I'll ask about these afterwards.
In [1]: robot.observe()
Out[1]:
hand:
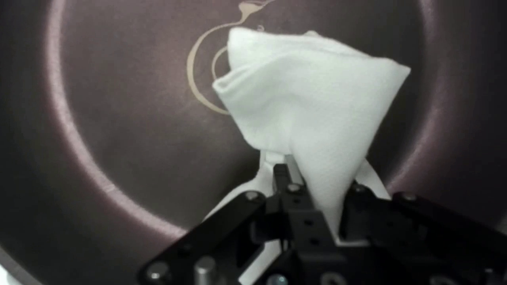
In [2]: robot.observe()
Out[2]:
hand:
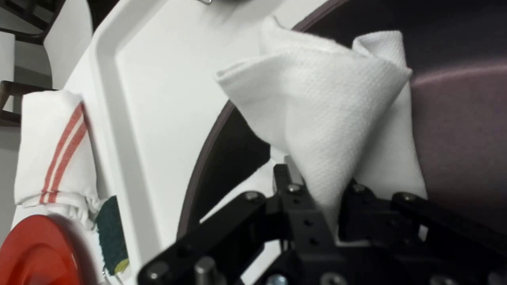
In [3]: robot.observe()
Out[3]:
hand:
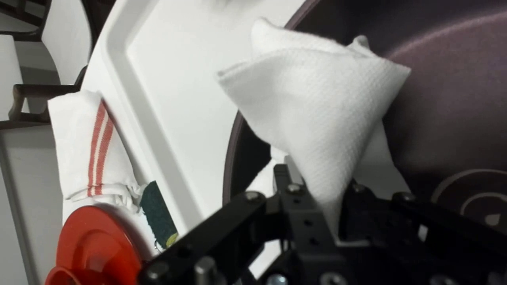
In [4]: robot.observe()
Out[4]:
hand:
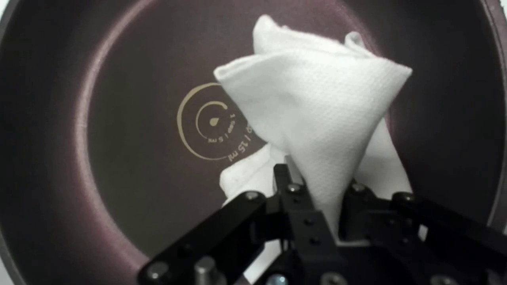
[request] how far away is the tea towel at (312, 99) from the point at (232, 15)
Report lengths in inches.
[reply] 5 inches
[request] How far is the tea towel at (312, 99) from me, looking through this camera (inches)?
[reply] 5 inches
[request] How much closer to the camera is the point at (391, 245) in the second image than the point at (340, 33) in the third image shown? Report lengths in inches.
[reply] 4 inches
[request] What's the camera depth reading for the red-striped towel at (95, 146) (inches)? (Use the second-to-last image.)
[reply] 14 inches
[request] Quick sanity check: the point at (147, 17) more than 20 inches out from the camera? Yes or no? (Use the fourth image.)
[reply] no
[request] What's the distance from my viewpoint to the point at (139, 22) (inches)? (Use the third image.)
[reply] 14 inches
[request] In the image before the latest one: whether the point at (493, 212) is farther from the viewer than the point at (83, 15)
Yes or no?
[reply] no
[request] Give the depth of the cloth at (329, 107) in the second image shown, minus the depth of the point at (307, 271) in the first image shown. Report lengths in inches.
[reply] 2 inches
